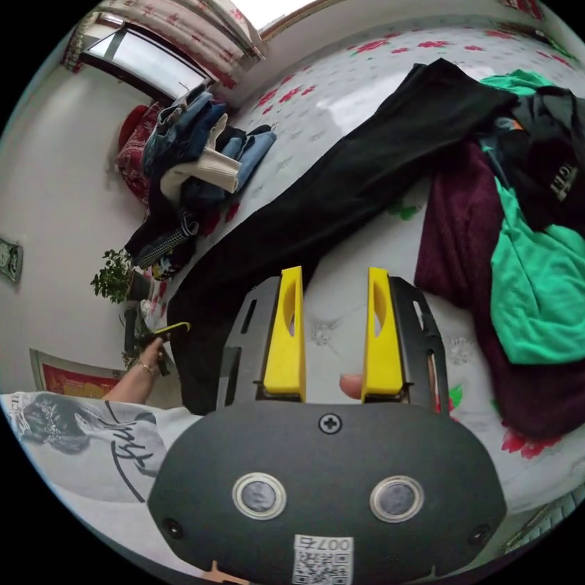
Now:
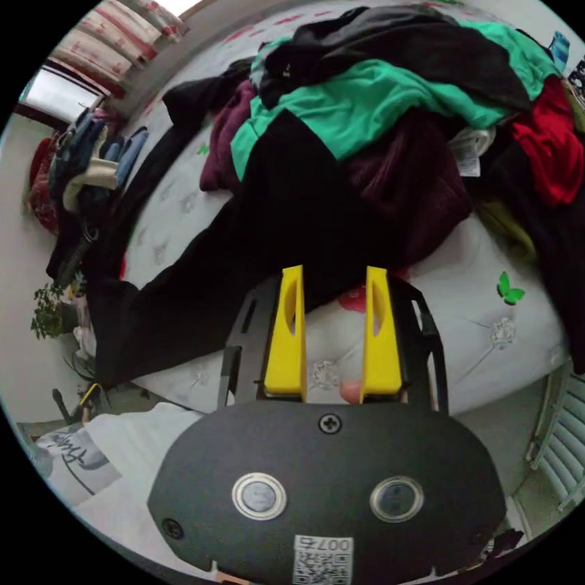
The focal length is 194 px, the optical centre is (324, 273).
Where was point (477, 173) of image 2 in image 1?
out of view
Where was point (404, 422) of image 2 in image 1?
on the gripper
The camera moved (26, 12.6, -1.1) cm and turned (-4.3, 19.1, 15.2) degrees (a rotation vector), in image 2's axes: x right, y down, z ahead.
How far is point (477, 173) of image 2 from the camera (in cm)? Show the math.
Match in image 1: out of view, so can't triangulate
Estimated depth ≈ 16.0 cm
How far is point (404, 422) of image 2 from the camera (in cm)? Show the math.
Match in image 1: it moves with the camera, so can't triangulate
Estimated depth ≈ 4.3 cm
